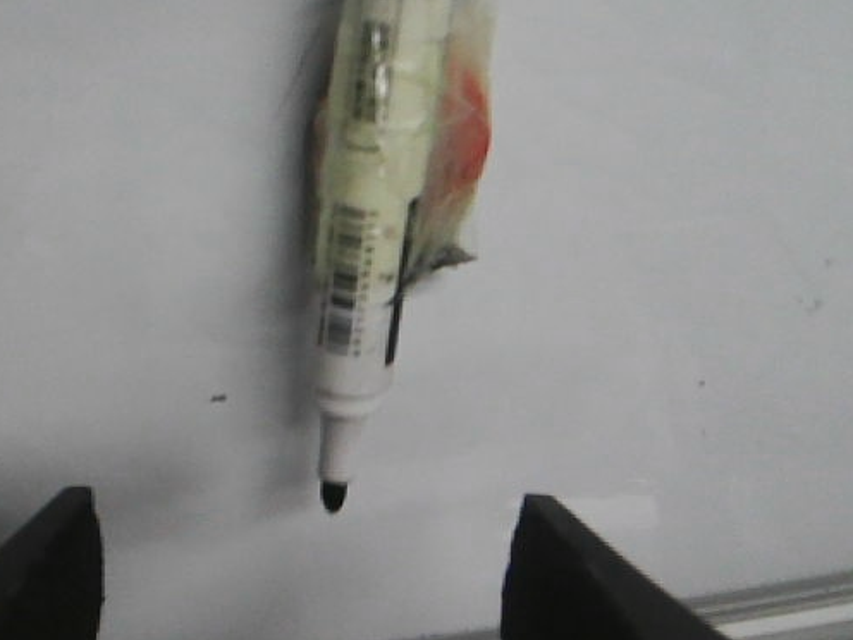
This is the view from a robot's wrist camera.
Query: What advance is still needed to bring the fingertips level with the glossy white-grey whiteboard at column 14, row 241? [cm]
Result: 4.5 centimetres
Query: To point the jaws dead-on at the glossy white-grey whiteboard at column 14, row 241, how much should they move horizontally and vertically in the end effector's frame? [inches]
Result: 2.0 inches to the left, then 1.2 inches up
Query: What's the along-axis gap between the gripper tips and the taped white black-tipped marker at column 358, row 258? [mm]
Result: 26 millimetres
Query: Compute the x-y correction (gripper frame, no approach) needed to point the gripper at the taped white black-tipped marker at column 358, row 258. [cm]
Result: 0.9 centimetres to the right, then 3.4 centimetres up
